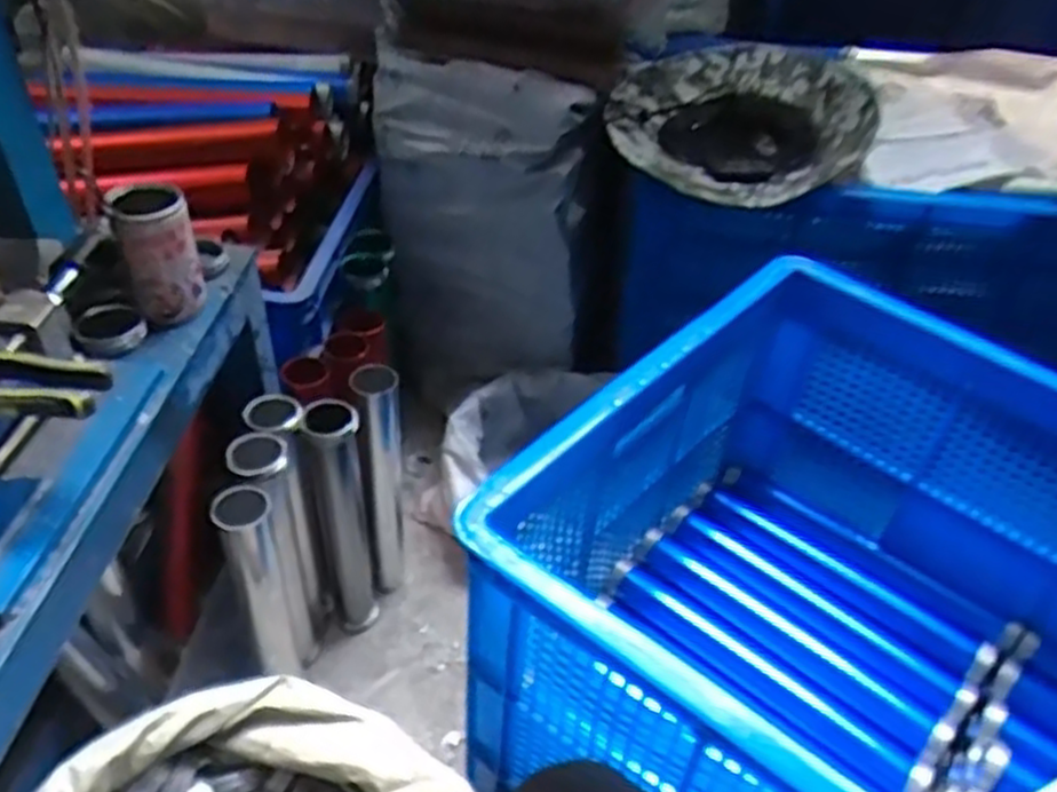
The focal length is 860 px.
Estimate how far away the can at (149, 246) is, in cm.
76.1
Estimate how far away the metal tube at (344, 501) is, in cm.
101.3
